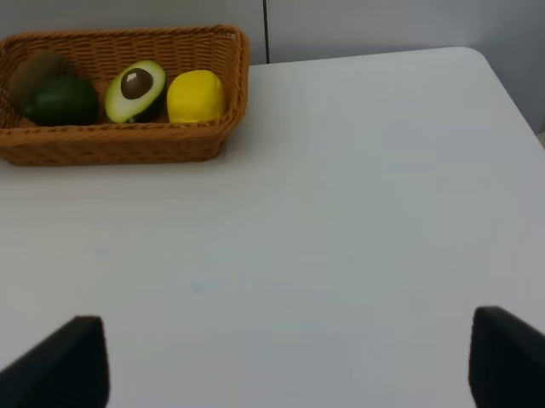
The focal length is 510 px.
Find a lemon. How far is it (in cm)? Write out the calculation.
Position in the image: (196, 98)
Opposite edges: (167, 97), (224, 94)
Span in pixels = sqrt((224 - 167)^2 + (97 - 94)^2) = 57 px
True span: about 5.7 cm
Depth = focal length * true span / span in pixels = 510 * 5.7 / 57 = 51.0 cm
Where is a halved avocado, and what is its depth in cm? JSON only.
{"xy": [134, 95], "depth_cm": 53.6}
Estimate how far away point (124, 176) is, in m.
0.54
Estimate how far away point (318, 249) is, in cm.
46.1
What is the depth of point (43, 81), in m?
0.55
